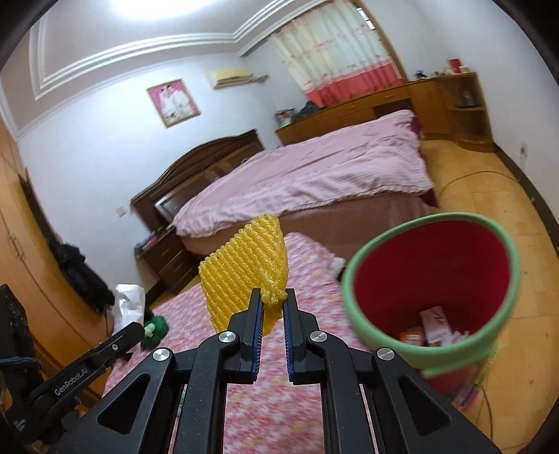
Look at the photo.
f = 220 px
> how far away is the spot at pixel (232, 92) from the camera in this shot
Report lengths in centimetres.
278 cm
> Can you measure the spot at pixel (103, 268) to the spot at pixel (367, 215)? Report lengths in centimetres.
223 cm
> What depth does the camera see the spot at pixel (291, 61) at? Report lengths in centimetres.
257 cm
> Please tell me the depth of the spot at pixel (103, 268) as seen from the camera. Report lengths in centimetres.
162 cm
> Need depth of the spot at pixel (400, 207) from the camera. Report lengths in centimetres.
65 cm
